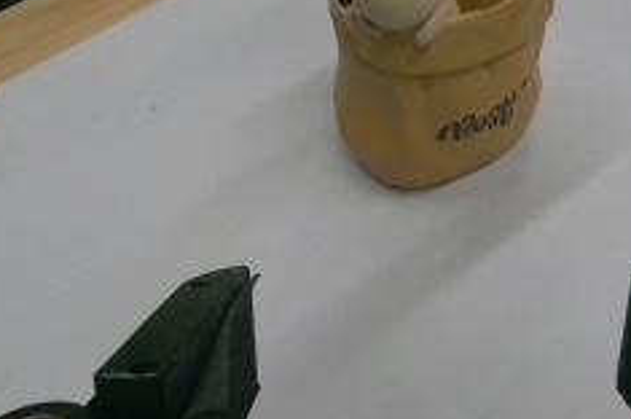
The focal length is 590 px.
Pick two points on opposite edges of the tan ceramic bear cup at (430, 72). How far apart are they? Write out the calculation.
True span: about 7.5 cm
Opposite edges: (336, 72), (538, 72)
Span in the image = 538 - 336 = 202 px
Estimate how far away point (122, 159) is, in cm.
26.9
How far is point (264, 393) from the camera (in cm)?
20.7
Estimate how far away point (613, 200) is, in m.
0.237
